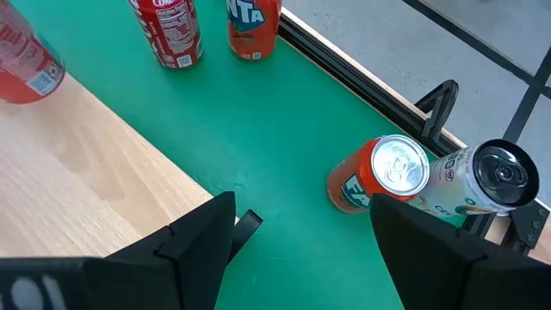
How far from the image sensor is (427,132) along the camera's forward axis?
375 millimetres

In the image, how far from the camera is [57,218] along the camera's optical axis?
0.267 meters

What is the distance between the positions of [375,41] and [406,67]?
21.4cm

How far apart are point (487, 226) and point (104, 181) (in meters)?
0.455

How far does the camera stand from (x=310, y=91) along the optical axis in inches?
15.52

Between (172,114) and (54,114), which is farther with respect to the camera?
(172,114)

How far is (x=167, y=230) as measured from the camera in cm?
7.2

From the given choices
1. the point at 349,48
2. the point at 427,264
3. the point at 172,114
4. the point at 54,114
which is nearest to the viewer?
the point at 427,264

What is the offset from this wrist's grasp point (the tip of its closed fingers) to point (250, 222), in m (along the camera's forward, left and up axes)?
(0.048, 0.027, -0.018)

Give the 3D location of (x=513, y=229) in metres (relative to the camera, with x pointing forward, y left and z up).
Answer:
(0.364, -0.308, -0.095)

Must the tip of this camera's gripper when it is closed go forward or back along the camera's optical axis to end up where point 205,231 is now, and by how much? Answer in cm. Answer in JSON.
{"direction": "back", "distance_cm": 3.5}

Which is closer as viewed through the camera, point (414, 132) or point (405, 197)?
point (405, 197)

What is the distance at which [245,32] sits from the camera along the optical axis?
1.092 feet

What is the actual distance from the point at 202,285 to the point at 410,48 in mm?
1724

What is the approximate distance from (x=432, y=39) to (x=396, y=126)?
1474 mm

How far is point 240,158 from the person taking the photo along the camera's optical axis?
35.5 cm

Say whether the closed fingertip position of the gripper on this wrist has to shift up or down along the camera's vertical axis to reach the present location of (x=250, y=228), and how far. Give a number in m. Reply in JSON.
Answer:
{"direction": "down", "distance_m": 0.021}

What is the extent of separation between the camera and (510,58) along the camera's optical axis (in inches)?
62.43

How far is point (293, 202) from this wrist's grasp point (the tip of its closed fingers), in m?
0.241

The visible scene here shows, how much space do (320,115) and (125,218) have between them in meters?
0.264

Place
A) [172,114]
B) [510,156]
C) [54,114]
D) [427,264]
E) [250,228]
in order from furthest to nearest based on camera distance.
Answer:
[172,114]
[54,114]
[510,156]
[250,228]
[427,264]

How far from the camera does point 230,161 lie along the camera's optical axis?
35.2 centimetres

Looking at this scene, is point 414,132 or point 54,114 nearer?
point 54,114

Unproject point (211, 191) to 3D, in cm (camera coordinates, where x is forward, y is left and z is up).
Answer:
(33.8, 8.3, -4.1)

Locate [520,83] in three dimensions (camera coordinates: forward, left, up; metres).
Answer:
(1.541, -1.340, 0.410)

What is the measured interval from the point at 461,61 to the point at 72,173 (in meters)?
1.823

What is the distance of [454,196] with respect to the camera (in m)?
0.236
